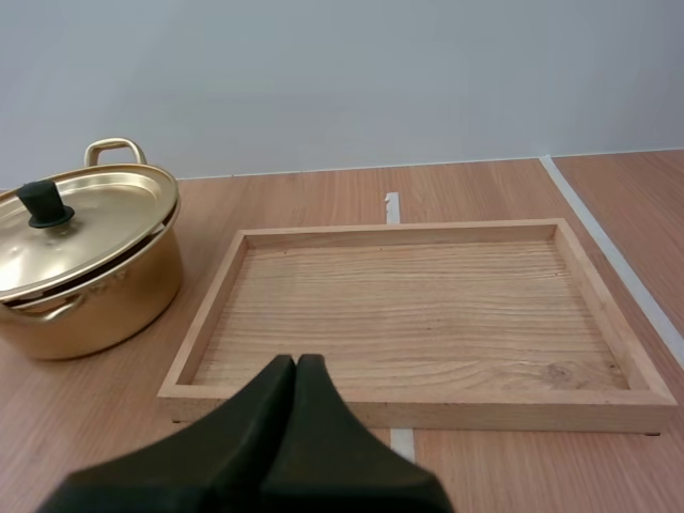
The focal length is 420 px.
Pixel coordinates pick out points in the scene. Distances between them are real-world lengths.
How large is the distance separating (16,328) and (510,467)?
0.932ft

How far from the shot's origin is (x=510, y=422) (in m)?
0.210

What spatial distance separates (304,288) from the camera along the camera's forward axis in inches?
11.98

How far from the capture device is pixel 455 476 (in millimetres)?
199

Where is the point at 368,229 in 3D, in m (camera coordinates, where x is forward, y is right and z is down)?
(0.329, 0.019, -0.025)

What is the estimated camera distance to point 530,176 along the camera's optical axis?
16.17 inches

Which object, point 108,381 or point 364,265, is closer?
point 108,381

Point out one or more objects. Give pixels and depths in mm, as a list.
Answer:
- pot [80,273]: 231 mm

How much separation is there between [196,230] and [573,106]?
389mm

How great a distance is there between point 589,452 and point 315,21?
0.382 meters

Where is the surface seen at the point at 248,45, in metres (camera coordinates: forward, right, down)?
(0.387, -0.090, -0.202)

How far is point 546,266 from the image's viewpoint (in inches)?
11.64

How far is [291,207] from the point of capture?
0.412m

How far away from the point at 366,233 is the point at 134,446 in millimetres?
209

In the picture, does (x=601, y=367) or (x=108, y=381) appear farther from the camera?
(x=108, y=381)

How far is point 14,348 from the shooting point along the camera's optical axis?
0.270 m

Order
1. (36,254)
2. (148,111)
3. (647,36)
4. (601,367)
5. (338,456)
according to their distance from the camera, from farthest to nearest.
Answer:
1. (148,111)
2. (647,36)
3. (36,254)
4. (601,367)
5. (338,456)

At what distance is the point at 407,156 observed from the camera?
0.451 meters
